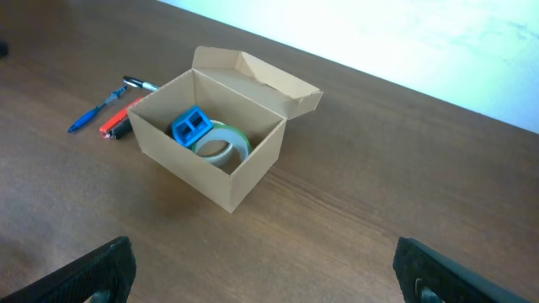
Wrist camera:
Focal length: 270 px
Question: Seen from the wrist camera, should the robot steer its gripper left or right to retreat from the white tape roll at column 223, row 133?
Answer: Right.

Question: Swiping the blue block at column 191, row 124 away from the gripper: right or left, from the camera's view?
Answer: Left.

